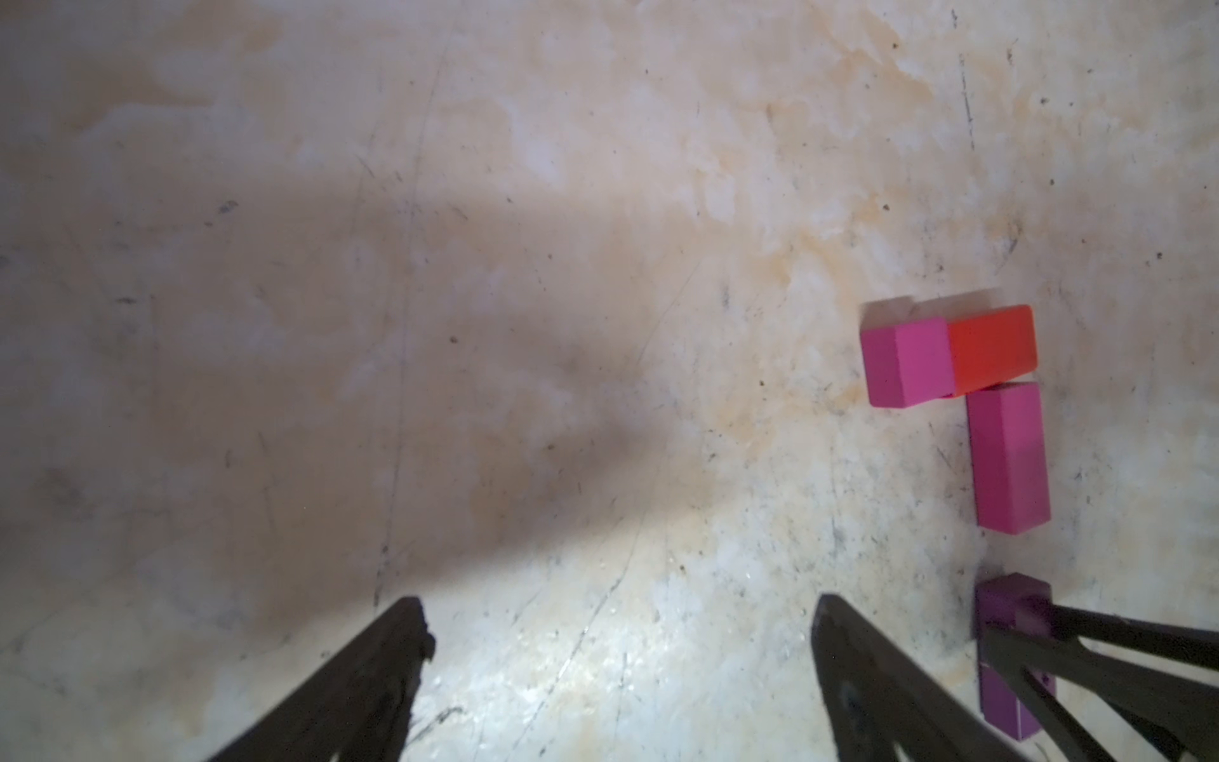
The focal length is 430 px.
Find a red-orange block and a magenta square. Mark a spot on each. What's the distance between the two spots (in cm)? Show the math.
Red-orange block: pixel (992, 346), depth ≈ 18.2 cm
Magenta square: pixel (906, 364), depth ≈ 16.3 cm
Offset across the image ≈ 5.0 cm
Depth offset = 18.2 − 16.3 = 1.9 cm
Total distance = √(offset across the image² + depth offset²) = √(5.0² + 1.9²) = 5.3 cm
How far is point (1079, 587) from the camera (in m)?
0.23
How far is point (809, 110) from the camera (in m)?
0.17
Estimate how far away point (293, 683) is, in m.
0.10
